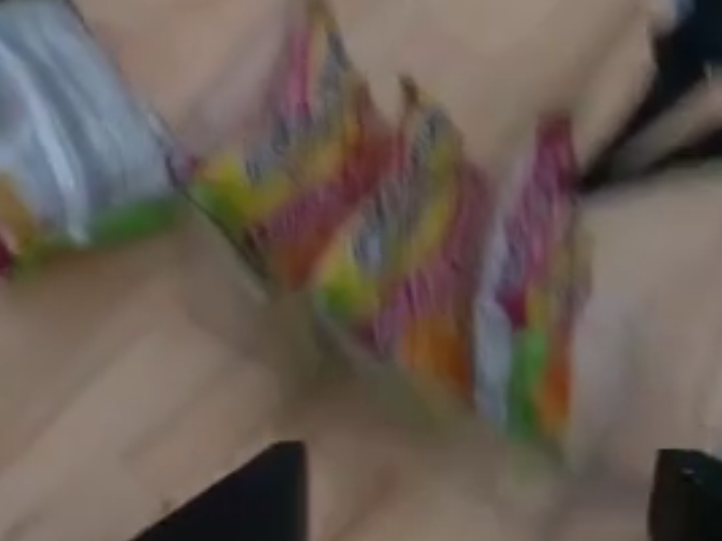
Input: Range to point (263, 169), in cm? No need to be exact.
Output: 36 centimetres
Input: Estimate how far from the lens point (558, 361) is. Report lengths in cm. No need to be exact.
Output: 37 centimetres
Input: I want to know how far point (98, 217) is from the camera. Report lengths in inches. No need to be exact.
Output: 16 inches
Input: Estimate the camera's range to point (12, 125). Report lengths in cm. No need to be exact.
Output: 39 centimetres
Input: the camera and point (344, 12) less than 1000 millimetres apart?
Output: yes
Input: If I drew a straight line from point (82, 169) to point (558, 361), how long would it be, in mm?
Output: 224 millimetres
